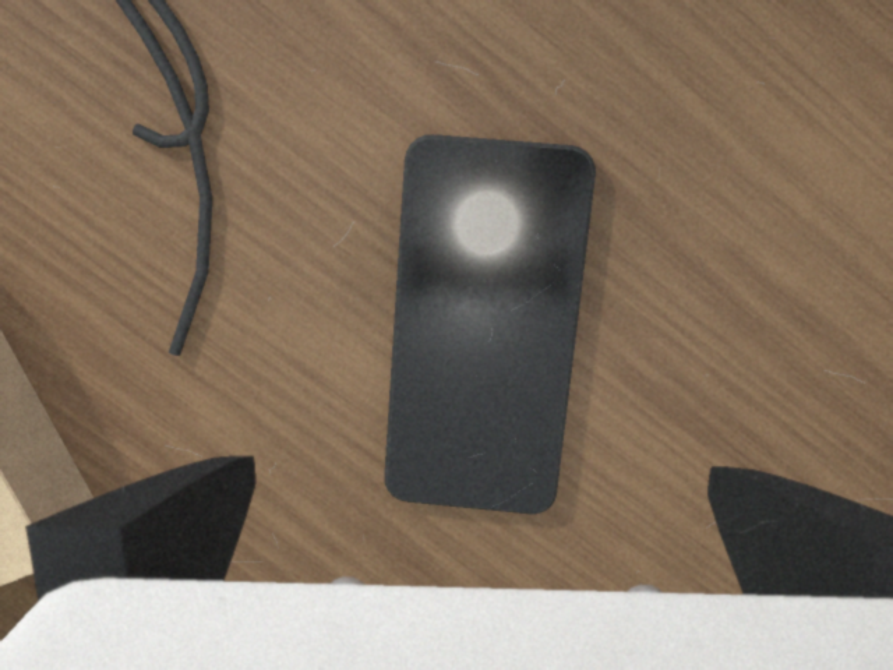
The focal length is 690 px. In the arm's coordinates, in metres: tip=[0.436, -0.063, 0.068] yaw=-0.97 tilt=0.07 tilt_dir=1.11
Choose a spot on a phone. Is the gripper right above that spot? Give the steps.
Phone: at (486, 320)
Where the gripper would land: (484, 323)
Gap right in the image ≈ 0.001 m
Gap up in the image ≈ 0.001 m
Image right, in the arm's axes = (cos(yaw), sin(yaw)) = (cos(-0.97), sin(-0.97)) = (0.565, -0.825)
Image up, in the arm's axes = (-sin(yaw), cos(yaw)) = (0.825, 0.565)
Move = gap right × image right + gap up × image up = 0.001 × (0.565, -0.825) + 0.001 × (0.825, 0.565) = (0.001, 0.000) m
Target = tip + move = (0.436, -0.063) + (0.001, 0.000) = (0.437, -0.063) m
Distance to move = √(0.001² + 0.000²) = 0.001 m
Lined up (within 0.02 m)? 0.001 < 0.02, so yes
